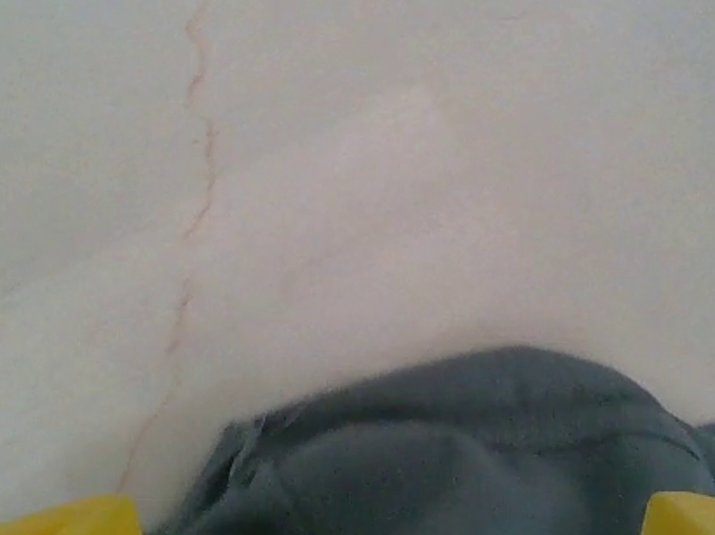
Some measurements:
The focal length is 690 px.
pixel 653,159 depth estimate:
20.7 cm
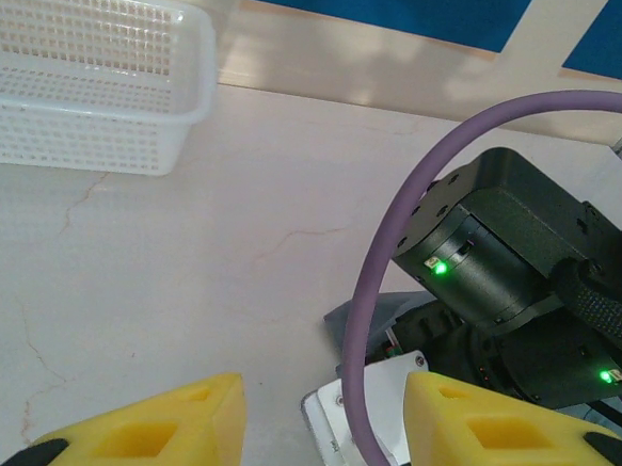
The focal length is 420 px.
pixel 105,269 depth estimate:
37.9 cm
